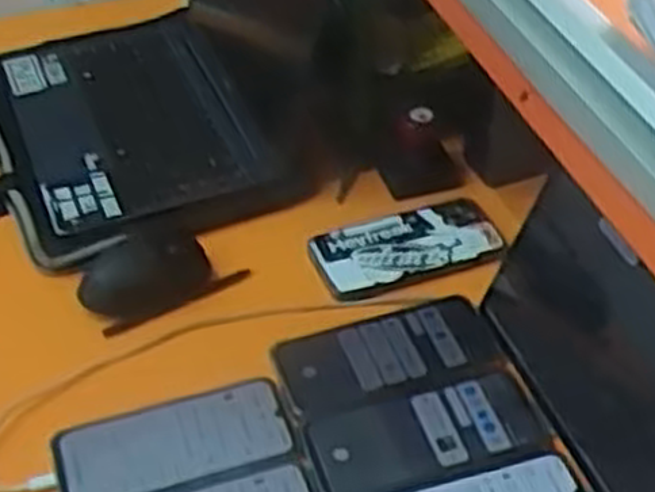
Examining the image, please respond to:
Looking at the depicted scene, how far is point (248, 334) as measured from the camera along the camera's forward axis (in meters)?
0.87

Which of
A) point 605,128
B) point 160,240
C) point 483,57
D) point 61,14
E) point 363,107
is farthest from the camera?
point 61,14

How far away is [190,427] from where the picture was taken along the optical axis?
775 millimetres

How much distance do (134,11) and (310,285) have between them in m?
0.53

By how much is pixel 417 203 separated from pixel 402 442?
28.0 centimetres

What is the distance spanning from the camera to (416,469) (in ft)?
2.44

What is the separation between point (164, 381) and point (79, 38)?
1.769ft

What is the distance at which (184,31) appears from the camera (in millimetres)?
1259

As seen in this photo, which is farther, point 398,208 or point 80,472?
point 398,208

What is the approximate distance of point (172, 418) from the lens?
784mm

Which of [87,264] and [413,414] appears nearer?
[413,414]

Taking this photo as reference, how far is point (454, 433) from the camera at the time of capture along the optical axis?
0.76 metres

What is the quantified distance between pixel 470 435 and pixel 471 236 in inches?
8.95

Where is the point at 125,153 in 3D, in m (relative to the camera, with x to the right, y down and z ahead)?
(-0.197, -0.089, 1.031)

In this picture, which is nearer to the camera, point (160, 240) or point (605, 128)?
point (605, 128)

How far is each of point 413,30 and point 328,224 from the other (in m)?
0.22

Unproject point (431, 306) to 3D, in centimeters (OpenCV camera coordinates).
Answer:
(8.5, 5.0, 85.9)

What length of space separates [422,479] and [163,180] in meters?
0.41

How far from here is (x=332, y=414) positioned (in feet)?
2.60

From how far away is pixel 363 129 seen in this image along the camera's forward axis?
106.0cm

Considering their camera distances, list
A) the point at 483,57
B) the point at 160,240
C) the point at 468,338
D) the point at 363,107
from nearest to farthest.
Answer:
the point at 483,57, the point at 468,338, the point at 160,240, the point at 363,107

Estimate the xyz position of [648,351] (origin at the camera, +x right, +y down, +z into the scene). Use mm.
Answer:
(330, 108, 1075)

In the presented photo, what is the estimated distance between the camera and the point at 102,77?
3.777 ft
